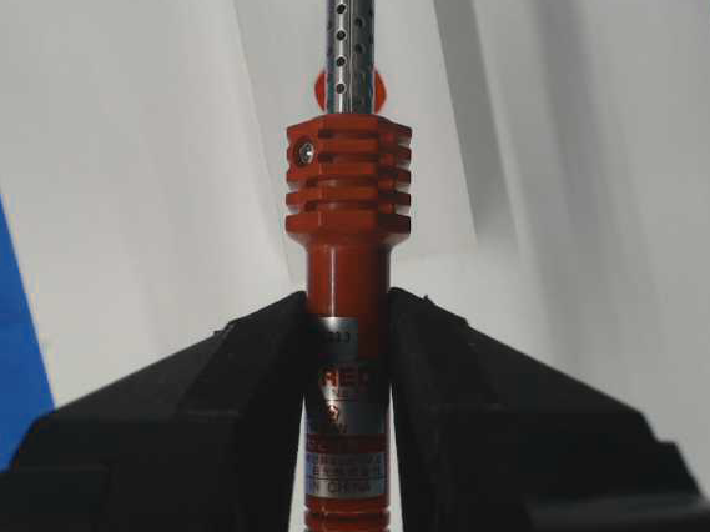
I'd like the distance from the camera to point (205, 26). 9.7 inches
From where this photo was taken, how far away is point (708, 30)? 9.4 inches
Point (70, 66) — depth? 9.8 inches
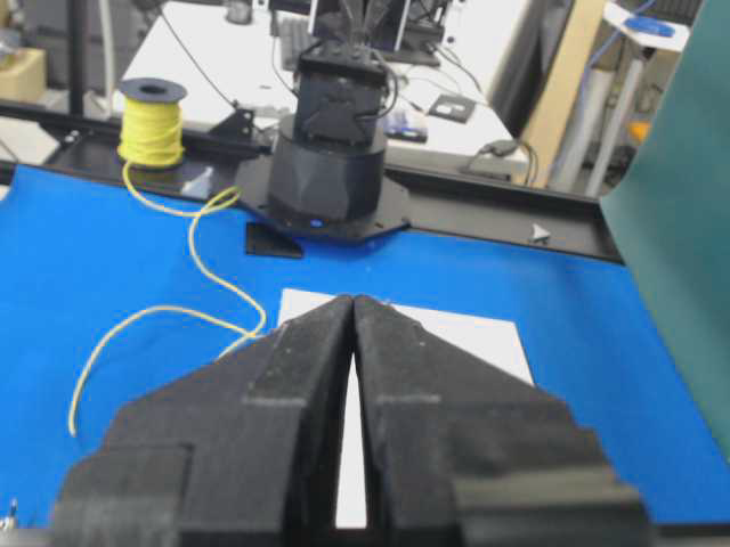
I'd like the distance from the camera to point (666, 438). 23.0 inches
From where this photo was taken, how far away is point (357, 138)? 27.1 inches
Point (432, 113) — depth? 48.1 inches
